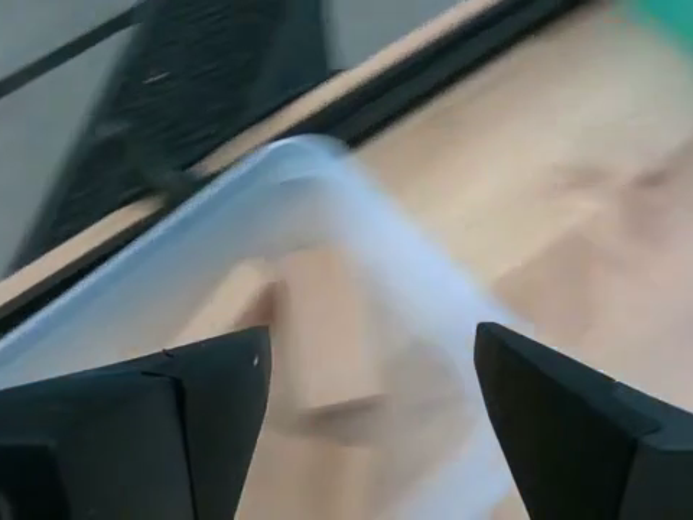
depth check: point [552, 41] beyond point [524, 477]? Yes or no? yes
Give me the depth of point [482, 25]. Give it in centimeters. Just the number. 25.0
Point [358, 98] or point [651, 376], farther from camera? point [358, 98]
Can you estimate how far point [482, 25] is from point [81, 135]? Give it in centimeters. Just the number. 55.4
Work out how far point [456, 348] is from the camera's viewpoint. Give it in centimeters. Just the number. 20.1
